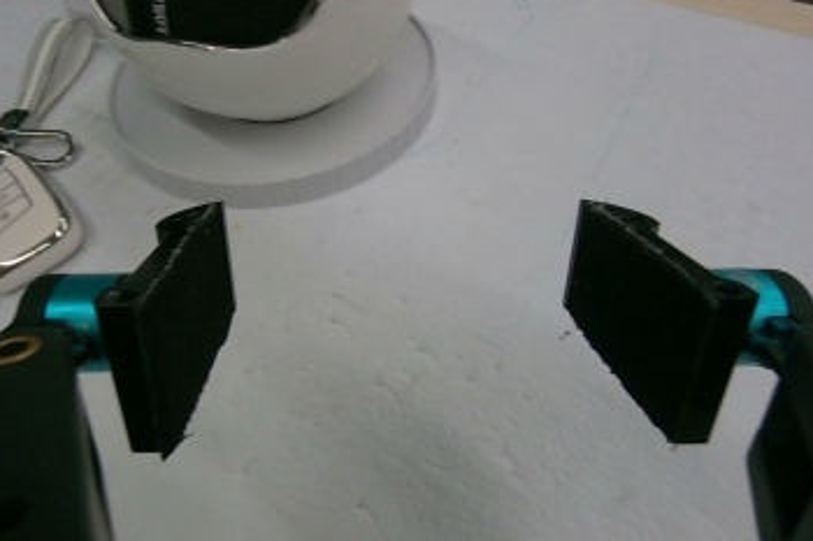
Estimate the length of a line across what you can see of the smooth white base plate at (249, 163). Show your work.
True span ≈ 14.4 cm
Edge pixels: (127, 148), (432, 98)
Span in the image = √((432 - 127)² + (148 - 98)²) = 309 px
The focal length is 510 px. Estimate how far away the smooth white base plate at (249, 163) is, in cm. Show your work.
Distance from the camera = focal length · true span / span in the image = 510 · 14.4 / 309 = 23.8 cm
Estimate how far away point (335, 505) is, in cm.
15.2
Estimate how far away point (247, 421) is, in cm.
16.8
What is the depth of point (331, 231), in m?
0.213
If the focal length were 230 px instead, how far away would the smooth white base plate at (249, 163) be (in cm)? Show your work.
Distance from the camera = focal length · true span / span in the image = 230 · 14.4 / 309 = 10.7 cm
